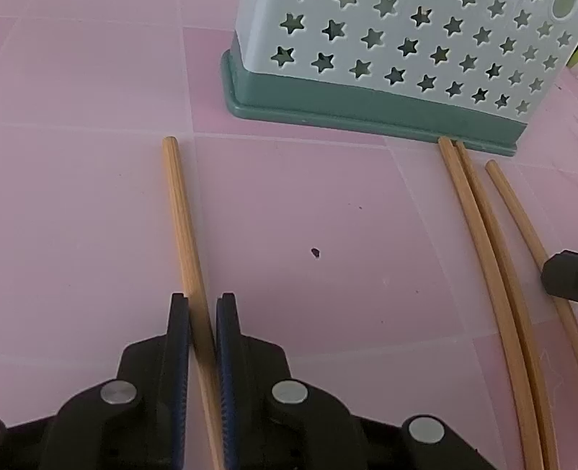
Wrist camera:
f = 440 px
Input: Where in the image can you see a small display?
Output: Not in view
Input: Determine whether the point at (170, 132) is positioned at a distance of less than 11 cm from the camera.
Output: No
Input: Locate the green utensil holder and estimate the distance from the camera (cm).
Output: (415, 14), 17.1 cm
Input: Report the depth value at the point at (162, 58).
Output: 21.0 cm
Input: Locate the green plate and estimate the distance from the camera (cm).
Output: No green plate visible
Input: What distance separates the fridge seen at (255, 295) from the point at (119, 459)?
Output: Fridge not found
